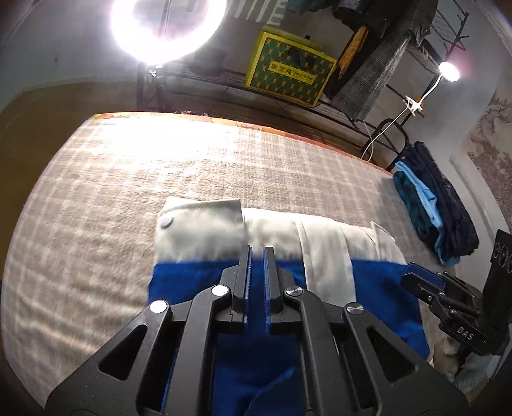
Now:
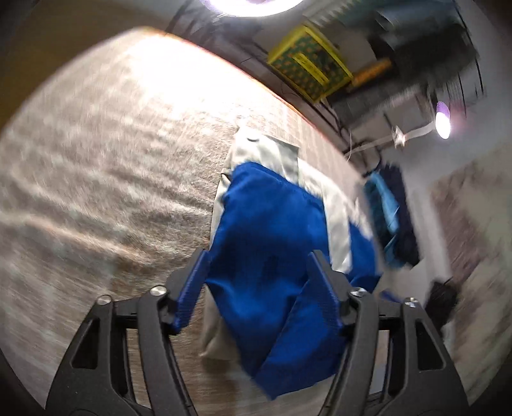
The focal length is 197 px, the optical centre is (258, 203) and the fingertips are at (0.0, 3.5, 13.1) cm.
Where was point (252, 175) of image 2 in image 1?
[159, 283]
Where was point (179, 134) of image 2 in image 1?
[122, 230]
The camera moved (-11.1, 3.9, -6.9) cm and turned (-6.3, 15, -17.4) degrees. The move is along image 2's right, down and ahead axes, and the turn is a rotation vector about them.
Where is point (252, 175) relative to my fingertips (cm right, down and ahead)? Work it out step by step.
Match in image 1: (159, 283)
Lens distortion: too large to triangulate
Depth ≈ 18.1 cm
Right of the camera = (x − centre x) × depth / focal length = (252 − 258) × 18.1 / 197 = -0.6 cm
Down from the camera = (y − centre y) × depth / focal length = (175 − 203) × 18.1 / 197 = -2.6 cm
Offset = (right, down, depth) − fingertips = (-0.6, -2.6, 18.1) − (0.0, 3.5, 13.1) = (-0.6, -6.1, 5.0) cm
Would the fingertips close on that exact spot? no
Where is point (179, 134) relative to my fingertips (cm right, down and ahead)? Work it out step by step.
Match in image 1: (122, 230)
Lens distortion: too large to triangulate
Depth ≈ 21.1 cm
Right of the camera ≈ -9.3 cm
Down from the camera ≈ -8.2 cm
Offset = (right, down, depth) − fingertips = (-9.3, -8.2, 21.1) − (0.0, 3.5, 13.1) = (-9.3, -11.7, 8.0) cm
Would the fingertips close on that exact spot? no
